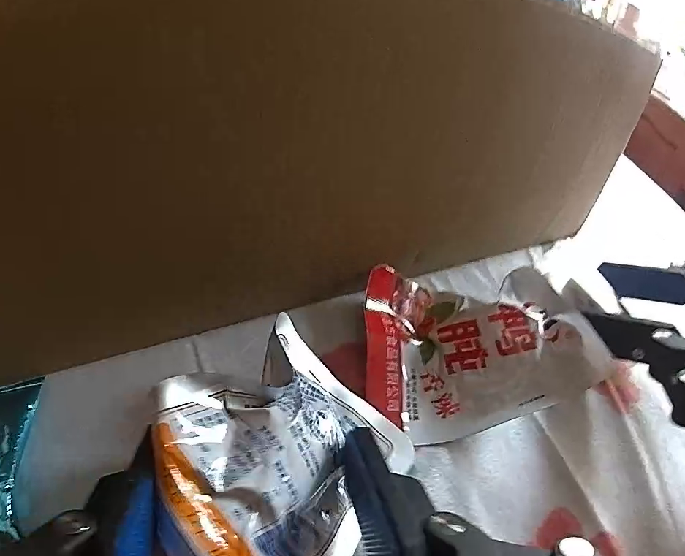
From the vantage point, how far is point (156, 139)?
71mm

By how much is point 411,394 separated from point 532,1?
0.11m

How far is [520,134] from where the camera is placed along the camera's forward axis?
12.0 cm

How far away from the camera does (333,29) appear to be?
0.07m

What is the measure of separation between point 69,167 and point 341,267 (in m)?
0.08

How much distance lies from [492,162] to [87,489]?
0.14 m

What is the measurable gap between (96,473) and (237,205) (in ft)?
0.22

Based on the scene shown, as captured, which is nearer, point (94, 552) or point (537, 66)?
point (94, 552)

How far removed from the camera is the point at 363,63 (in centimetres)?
8.0

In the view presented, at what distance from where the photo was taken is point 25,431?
83mm

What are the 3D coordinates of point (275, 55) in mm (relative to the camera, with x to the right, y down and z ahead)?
(-10, -39, 71)

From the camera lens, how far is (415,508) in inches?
3.02

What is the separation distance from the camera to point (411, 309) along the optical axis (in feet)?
0.43

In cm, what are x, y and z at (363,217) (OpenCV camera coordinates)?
(0.6, -1.5, 11.4)

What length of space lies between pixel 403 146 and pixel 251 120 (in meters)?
0.04

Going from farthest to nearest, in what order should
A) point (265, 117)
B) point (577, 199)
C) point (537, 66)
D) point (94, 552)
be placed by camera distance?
point (577, 199) → point (537, 66) → point (265, 117) → point (94, 552)

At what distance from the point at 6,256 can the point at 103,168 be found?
0.089ft

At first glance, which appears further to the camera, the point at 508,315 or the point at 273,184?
the point at 508,315

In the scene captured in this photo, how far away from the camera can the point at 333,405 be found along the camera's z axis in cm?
10.0

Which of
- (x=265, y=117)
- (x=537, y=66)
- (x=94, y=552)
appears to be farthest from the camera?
(x=537, y=66)

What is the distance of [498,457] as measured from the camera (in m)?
0.11

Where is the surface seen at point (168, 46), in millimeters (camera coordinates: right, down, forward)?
(-25, -37, 60)

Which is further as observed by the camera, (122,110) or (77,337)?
(77,337)
